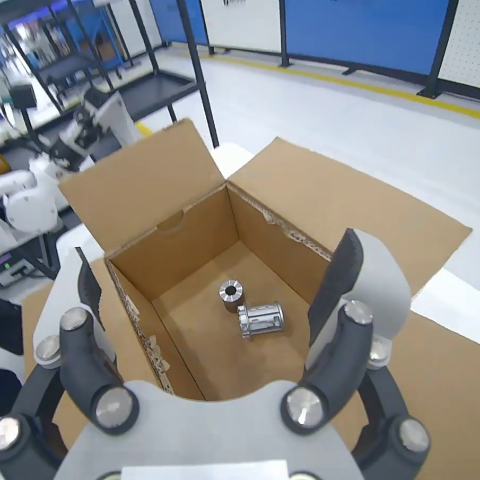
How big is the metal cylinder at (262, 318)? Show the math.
Real size ~ 6.6 cm
Opposite edges: (239, 322), (282, 315)
Size in the image = sqrt((282 - 239)**2 + (322 - 315)**2) = 44 px
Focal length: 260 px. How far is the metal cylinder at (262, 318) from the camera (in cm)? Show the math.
Depth = focal length * real size / size in the image = 260 * 6.6 / 44 = 39.0 cm
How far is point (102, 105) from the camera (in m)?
0.432
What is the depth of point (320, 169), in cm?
37.4
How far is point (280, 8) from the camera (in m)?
2.296
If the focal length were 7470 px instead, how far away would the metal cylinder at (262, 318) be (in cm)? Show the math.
Depth = focal length * real size / size in the image = 7470 * 6.6 / 44 = 1120.5 cm
